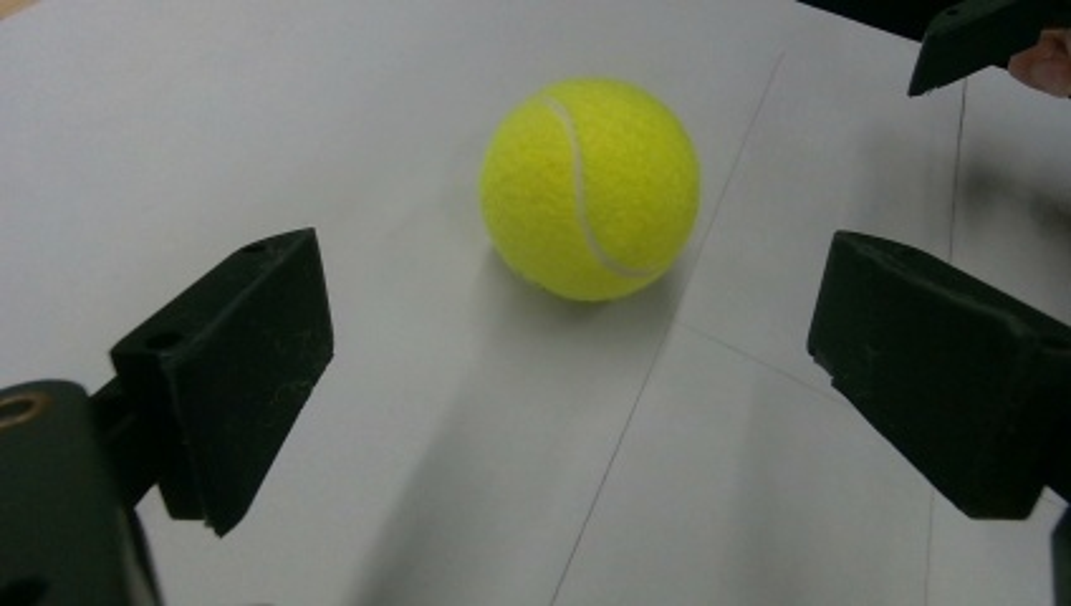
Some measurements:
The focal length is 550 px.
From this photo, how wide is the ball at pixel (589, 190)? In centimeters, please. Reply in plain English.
From the image, the width of the ball at pixel (589, 190) is estimated at 6.2 cm.
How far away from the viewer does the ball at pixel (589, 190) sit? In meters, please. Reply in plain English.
The ball at pixel (589, 190) appears at a camera distance of 0.140 m.
